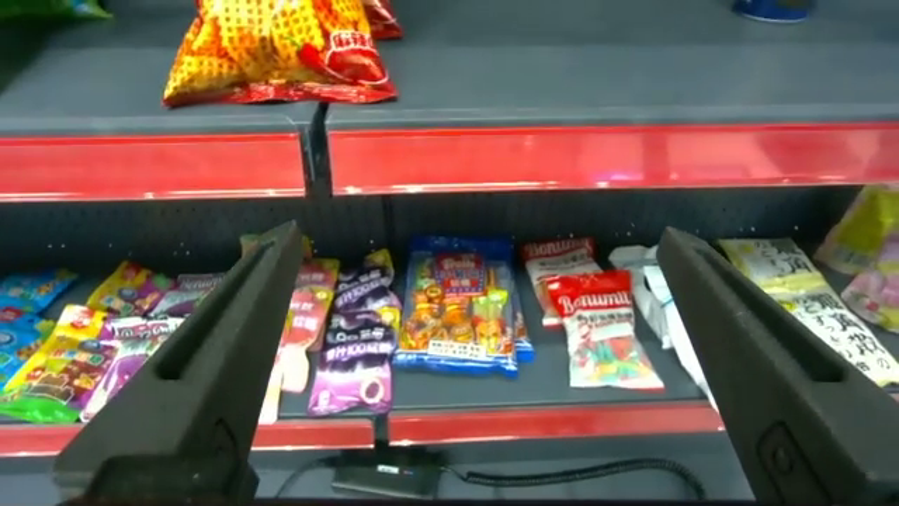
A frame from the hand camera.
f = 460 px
The range from the camera to the packets is 61.9 centimeters.
The span of the packets from edge to edge is 15.2 centimeters.
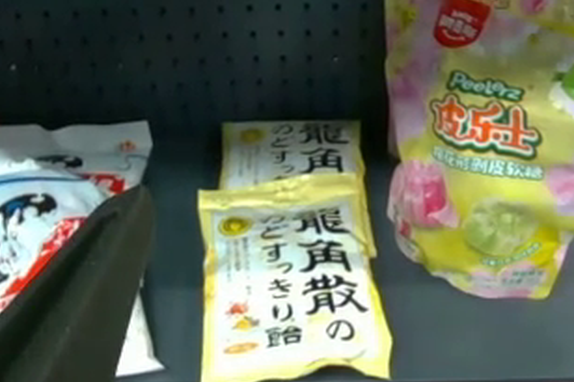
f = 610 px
The range from the camera to the green-pink pouch is 37.3 centimeters.
The span of the yellow candy bag from edge to edge is 11.6 centimeters.
